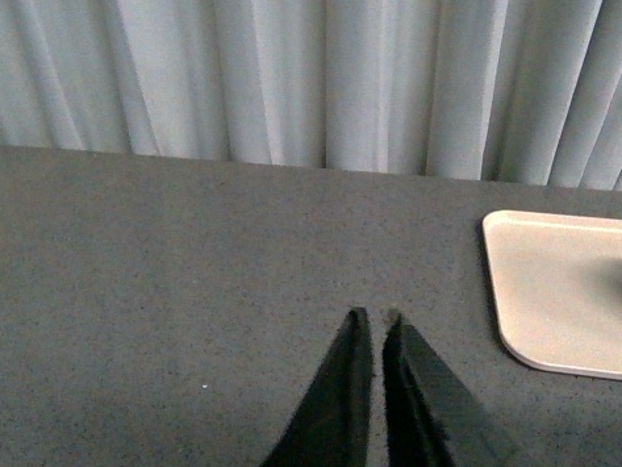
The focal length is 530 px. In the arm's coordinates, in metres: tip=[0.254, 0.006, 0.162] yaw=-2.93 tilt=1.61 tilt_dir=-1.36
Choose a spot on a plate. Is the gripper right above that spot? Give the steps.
Plate: pixel (563, 286)
Where the gripper would land: below the image
Error right in the image ≈ 0.219 m
Error up in the image ≈ 0.320 m
Image right, in the arm's axes = (cos(yaw), sin(yaw)) = (cos(-2.93), sin(-2.93)) = (-0.978, -0.210)
Image up, in the arm's axes = (-sin(yaw), cos(yaw)) = (0.210, -0.978)
Move = error right × image right + error up × image up = 0.219 × (-0.978, -0.210) + 0.320 × (0.210, -0.978) = (-0.147, -0.359) m
Target = tip + move = (0.254, 0.006) + (-0.147, -0.359) = (0.107, -0.353) m
Length of the move = √((-0.147)² + (-0.359)²) = 0.388 m
Lined up (within 0.02 m)? 0.388 ≥ 0.02, so no
